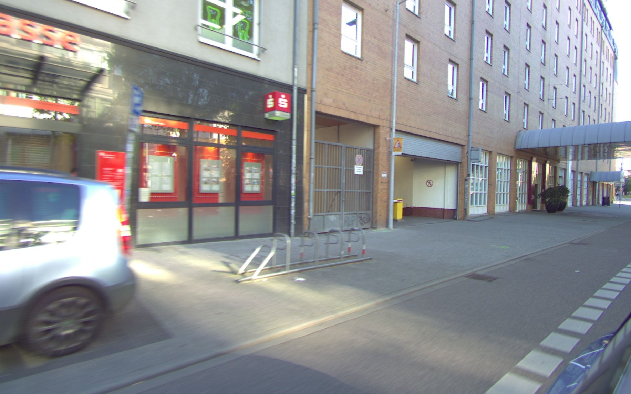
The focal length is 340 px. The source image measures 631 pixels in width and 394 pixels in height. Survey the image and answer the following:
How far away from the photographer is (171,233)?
8.04m

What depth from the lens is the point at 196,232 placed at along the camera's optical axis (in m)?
8.40

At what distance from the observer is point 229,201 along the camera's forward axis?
8.97m

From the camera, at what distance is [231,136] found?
9.69 metres

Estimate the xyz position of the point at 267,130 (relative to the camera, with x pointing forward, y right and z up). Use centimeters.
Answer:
(975, -138, 185)

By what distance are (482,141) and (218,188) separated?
16367mm

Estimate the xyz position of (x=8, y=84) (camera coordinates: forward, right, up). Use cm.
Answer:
(583, -539, 191)

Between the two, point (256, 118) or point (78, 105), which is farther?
point (256, 118)

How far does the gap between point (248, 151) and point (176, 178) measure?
6.87ft

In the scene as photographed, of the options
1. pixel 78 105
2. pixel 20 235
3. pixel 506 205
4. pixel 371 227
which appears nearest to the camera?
pixel 20 235

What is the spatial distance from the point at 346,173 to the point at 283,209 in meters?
3.37

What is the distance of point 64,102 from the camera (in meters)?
7.17

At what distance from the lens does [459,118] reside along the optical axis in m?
17.6

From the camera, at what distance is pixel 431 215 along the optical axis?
19.2 m

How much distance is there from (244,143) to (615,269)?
31.2 ft

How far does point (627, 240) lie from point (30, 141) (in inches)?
796

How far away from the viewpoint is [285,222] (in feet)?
33.4

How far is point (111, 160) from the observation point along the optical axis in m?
6.77

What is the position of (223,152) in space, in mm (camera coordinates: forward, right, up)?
(10049, -2732, 1258)

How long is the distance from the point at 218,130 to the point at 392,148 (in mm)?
7398

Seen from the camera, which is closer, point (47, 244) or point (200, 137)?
point (47, 244)

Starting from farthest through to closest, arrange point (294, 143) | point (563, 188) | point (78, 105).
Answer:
point (563, 188) > point (294, 143) > point (78, 105)

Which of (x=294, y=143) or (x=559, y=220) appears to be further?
(x=559, y=220)
